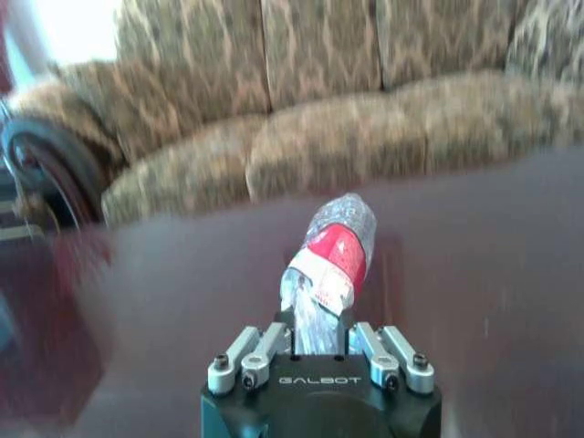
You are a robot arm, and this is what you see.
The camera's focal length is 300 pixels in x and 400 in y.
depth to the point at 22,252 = 626 millimetres.
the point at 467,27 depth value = 1291 millimetres.
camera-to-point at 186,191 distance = 986 millimetres.
